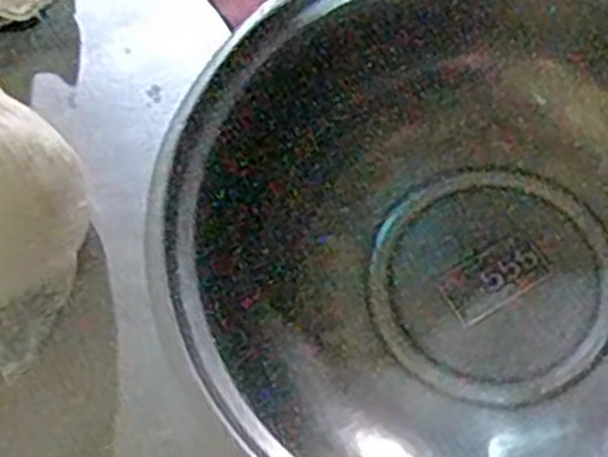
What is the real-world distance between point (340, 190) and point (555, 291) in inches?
4.41

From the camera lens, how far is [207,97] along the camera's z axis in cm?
39.8

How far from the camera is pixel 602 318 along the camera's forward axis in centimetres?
41.7

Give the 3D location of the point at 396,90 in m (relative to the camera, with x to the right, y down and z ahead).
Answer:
(0.046, -0.067, 0.438)

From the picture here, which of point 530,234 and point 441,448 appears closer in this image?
point 441,448

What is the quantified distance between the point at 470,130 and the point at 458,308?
0.289 ft

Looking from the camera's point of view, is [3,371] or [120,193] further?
[120,193]

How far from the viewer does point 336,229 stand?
435mm

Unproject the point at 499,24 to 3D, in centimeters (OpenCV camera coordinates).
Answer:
(9.7, -10.0, 43.4)

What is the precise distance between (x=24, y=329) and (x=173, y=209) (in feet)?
0.354

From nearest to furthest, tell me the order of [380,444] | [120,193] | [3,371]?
[380,444] → [3,371] → [120,193]

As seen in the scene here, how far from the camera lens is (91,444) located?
415mm

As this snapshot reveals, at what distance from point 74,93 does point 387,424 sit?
9.75 inches

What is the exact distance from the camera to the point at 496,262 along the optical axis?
43.4cm

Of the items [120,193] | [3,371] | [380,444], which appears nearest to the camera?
[380,444]

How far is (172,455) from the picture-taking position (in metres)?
0.405

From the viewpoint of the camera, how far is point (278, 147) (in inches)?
16.58

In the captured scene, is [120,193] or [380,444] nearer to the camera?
[380,444]

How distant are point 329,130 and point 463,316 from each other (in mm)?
107

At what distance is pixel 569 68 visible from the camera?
0.440m

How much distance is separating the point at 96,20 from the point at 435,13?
211 mm

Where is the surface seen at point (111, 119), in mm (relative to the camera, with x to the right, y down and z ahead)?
(-100, -59, 495)

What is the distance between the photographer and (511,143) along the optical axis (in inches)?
17.54
